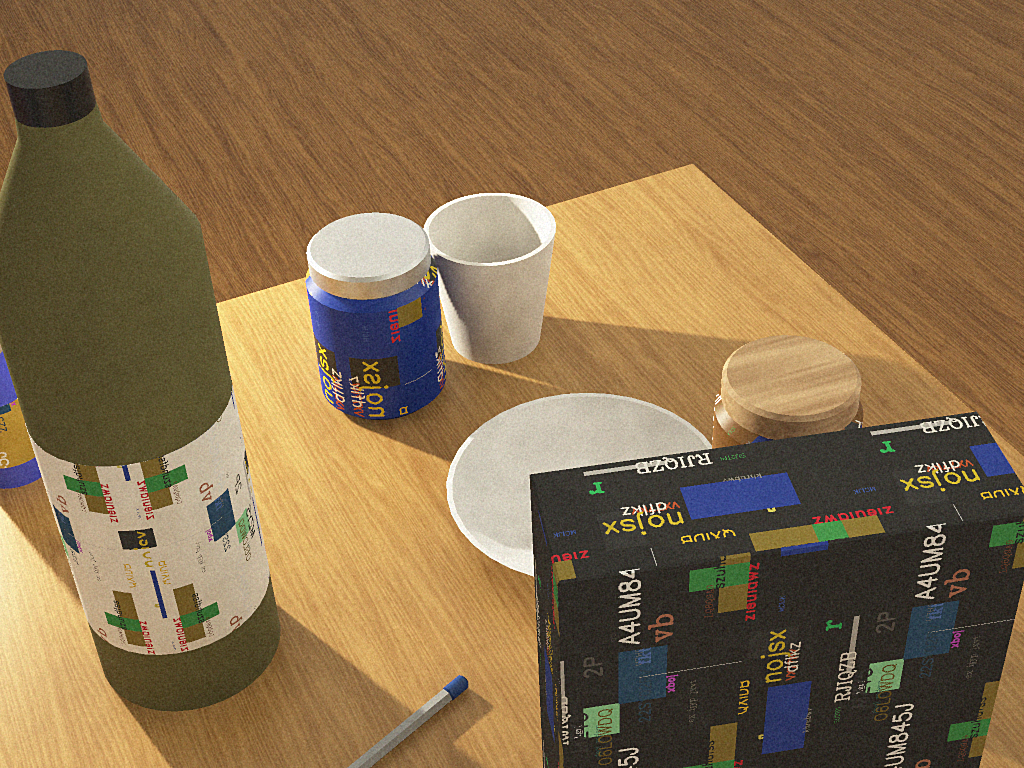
1. The cup at (496, 292) — depth?
879 millimeters
2. The jar at (376, 315) — depth?
832 millimeters
3. The bottle at (129, 400) — depth?
610 millimeters
4. The point at (452, 690) — depth?
721 millimeters
5. The point at (459, 509) — depth?
792 millimeters
6. The point at (864, 95) — depth?
2859 millimeters
7. Can you tell how far the point at (964, 333) is from the camera?
2290 millimeters
8. Estimate the real-world distance between the bottle at (129, 400) and the jar at (376, 315).
239 millimeters
